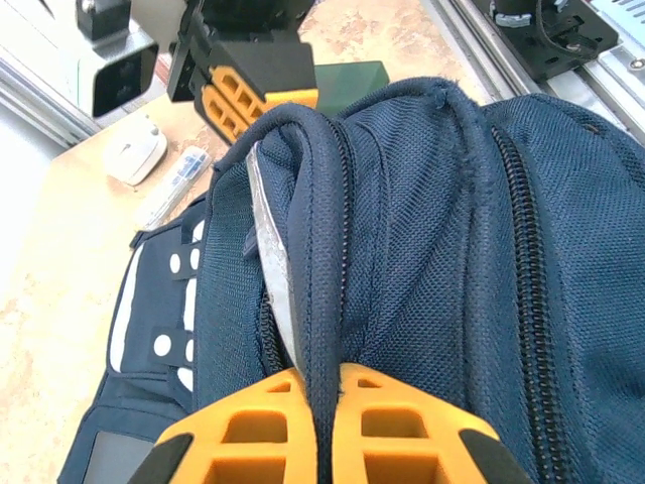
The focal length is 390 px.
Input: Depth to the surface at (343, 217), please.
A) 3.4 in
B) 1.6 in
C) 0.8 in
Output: A
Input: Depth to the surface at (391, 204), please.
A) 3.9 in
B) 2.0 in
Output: A
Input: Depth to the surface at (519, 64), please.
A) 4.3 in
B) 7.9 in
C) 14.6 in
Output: C
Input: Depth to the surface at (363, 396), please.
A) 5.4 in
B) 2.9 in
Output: B
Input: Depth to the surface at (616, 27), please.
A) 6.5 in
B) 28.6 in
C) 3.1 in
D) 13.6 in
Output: D
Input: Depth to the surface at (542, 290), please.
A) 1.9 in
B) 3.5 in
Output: B
